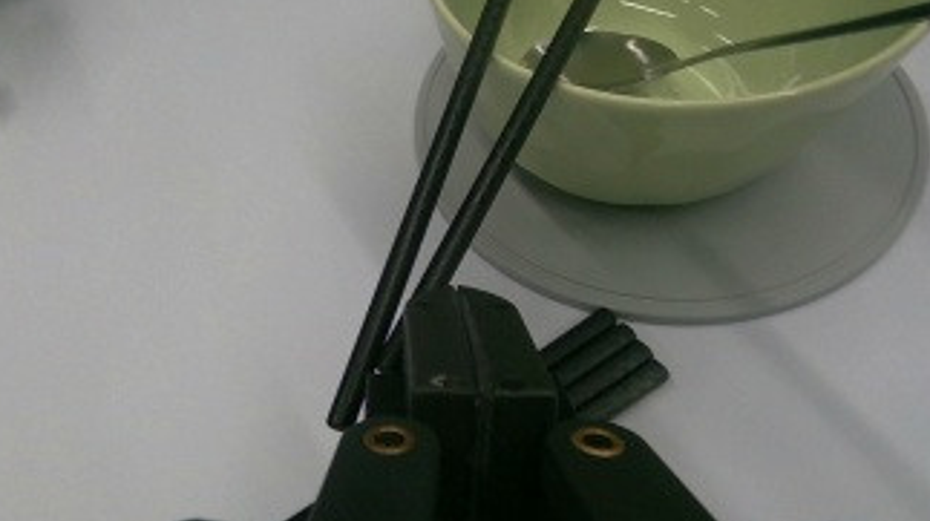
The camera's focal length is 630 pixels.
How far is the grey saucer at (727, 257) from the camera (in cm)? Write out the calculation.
Actual span: about 12.8 cm
Edges: (513, 275), (925, 169)
Span in pixels = sqrt((925 - 513)^2 + (275 - 169)^2) = 425 px
Distance = focal length * actual span / span in pixels = 630 * 12.8 / 425 = 19.0 cm
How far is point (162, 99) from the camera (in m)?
0.250
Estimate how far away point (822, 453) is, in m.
0.154
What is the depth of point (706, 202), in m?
0.188
